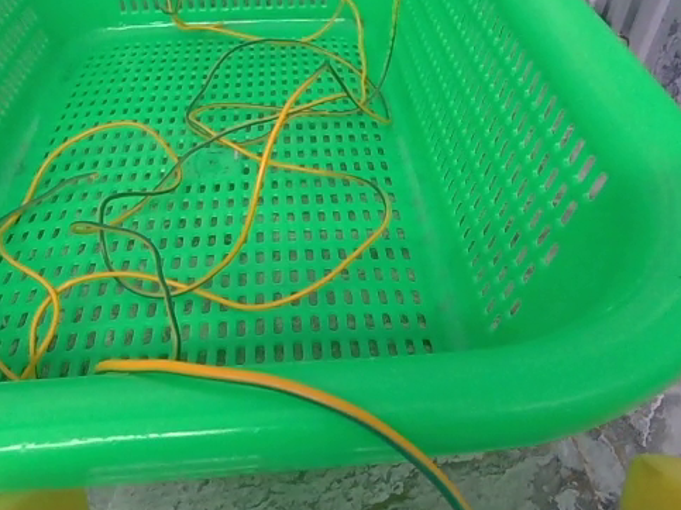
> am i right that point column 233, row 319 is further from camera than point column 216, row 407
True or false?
true
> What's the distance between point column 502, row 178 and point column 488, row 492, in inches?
Point column 502, row 178 and point column 488, row 492 are 4 inches apart.
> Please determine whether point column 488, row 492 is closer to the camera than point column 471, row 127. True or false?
true
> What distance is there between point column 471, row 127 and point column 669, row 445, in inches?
The segment joining point column 471, row 127 and point column 669, row 445 has a length of 5 inches.
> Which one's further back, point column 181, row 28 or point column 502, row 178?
As for point column 181, row 28 and point column 502, row 178, the farther away is point column 181, row 28.
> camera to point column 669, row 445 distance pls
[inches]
Measured from the camera, point column 669, row 445 is 7 inches away.
